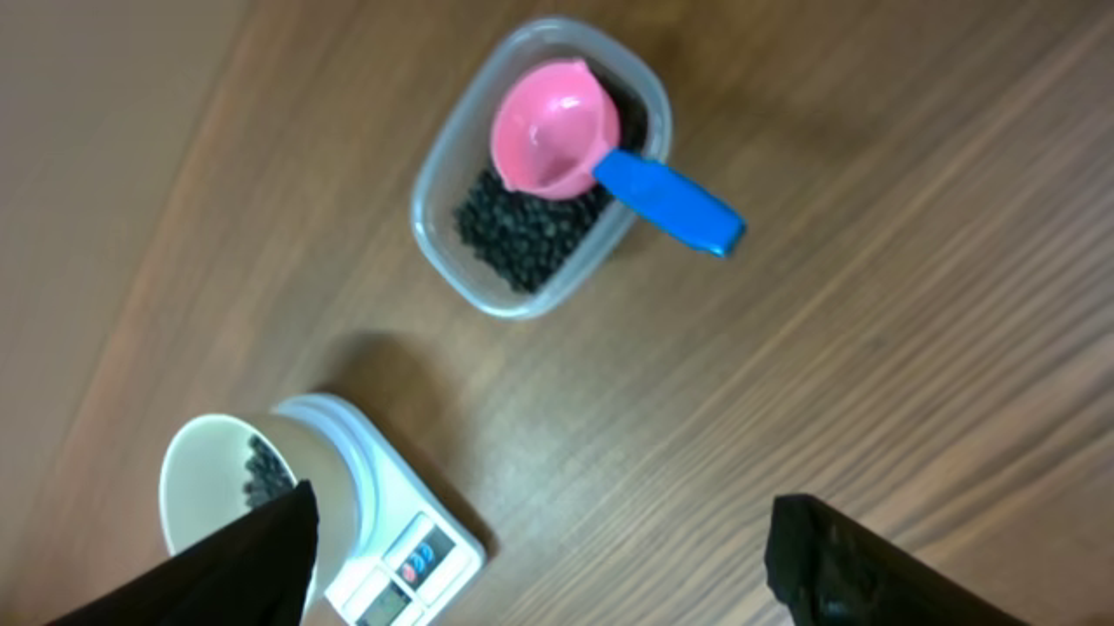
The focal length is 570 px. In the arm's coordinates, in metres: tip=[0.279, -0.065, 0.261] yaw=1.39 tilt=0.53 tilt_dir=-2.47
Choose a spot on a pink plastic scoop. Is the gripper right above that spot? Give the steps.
Pink plastic scoop: at (554, 129)
Going straight down, the gripper lands at: (734, 332)
Offset right in the picture ≈ -0.099 m
Offset up in the picture ≈ 0.119 m
Picture right, in the arm's axes = (cos(yaw), sin(yaw)) = (cos(1.39), sin(1.39)) = (0.180, 0.984)
Picture up, in the arm's axes = (-sin(yaw), cos(yaw)) = (-0.984, 0.180)
Move = offset right * picture right + offset up * picture up = -0.099 * (0.180, 0.984) + 0.119 * (-0.984, 0.180) = (-0.135, -0.076) m
New position = tip + move = (0.279, -0.065) + (-0.135, -0.076) = (0.144, -0.141) m
Length of the move = sqrt((-0.135)^2 + (-0.076)^2) = 0.155 m
Lined up (within 0.02 m)? 0.155 >= 0.02, so no
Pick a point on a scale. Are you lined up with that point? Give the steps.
Scale: at (415, 559)
Going straight down, the gripper lands at: (734, 332)
Offset right in the picture ≈ -0.231 m
Offset up in the picture ≈ -0.193 m
Picture right, in the arm's axes = (cos(yaw), sin(yaw)) = (cos(1.39), sin(1.39)) = (0.180, 0.984)
Picture up, in the arm's axes = (-sin(yaw), cos(yaw)) = (-0.984, 0.180)
Move = offset right * picture right + offset up * picture up = -0.231 * (0.180, 0.984) + (-0.193) * (-0.984, 0.180) = (0.148, -0.262) m
New position = tip + move = (0.279, -0.065) + (0.148, -0.262) = (0.427, -0.327) m
Length of the move = sqrt(0.148^2 + (-0.262)^2) = 0.301 m
Lined up (within 0.02 m)? 0.301 >= 0.02, so no
